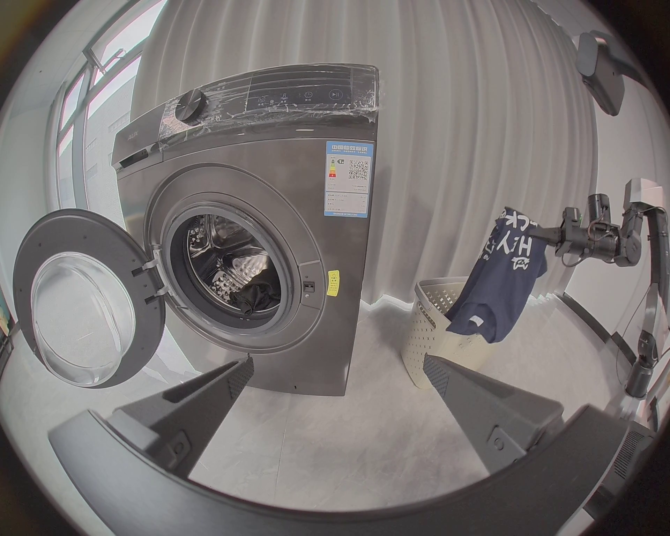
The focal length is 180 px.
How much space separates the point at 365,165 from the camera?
23.4 cm

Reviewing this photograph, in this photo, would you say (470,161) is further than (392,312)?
No

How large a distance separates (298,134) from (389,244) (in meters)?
0.754

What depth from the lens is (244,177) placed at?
0.247 meters

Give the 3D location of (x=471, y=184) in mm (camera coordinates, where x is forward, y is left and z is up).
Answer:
(682, -646, 397)

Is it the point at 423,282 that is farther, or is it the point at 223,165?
the point at 423,282

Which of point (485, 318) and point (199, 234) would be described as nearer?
point (485, 318)

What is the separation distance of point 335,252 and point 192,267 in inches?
16.14

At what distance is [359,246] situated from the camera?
0.952 ft

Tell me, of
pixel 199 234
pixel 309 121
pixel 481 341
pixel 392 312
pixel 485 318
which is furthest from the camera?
pixel 392 312

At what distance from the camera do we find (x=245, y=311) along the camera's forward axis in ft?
1.484

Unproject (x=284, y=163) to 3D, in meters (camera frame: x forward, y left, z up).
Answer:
(0.234, 0.073, 0.151)

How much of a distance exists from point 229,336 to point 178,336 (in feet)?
0.768

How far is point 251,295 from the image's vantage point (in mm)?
494

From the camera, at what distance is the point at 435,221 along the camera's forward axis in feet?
2.557

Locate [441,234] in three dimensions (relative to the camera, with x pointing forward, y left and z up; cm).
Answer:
(84.2, -55.1, 17.0)

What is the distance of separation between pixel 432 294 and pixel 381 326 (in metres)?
0.340

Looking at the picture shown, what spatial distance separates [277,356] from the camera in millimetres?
435

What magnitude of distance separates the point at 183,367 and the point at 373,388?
0.774 metres

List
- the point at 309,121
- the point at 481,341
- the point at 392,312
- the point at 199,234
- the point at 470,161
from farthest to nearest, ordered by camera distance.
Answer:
the point at 392,312, the point at 470,161, the point at 199,234, the point at 481,341, the point at 309,121

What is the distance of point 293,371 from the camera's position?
0.463 m

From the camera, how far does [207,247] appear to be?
2.032 ft

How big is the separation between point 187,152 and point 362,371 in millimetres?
820
